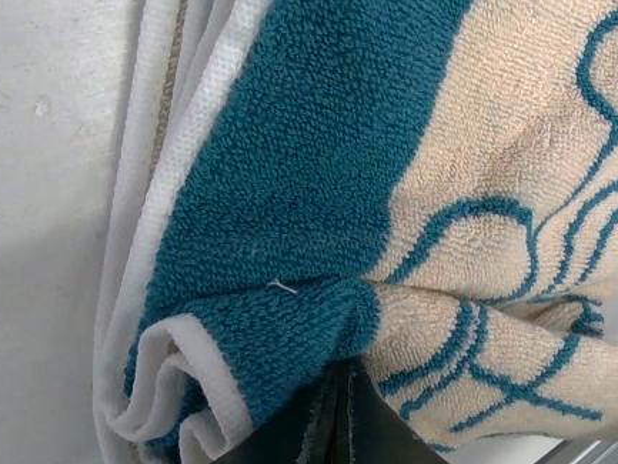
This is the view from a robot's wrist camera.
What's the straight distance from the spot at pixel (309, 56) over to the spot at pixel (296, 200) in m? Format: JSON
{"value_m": 0.029}
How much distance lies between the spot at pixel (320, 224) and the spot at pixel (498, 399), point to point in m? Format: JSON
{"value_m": 0.072}
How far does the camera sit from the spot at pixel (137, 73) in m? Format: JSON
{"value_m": 0.112}
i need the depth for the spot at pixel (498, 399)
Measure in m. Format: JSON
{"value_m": 0.145}
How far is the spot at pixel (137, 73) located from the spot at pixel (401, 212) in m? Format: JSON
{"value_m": 0.062}
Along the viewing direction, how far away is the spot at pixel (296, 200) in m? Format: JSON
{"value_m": 0.118}
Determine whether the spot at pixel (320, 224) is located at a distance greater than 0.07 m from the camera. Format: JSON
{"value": true}
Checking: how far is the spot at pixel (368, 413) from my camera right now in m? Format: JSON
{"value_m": 0.097}
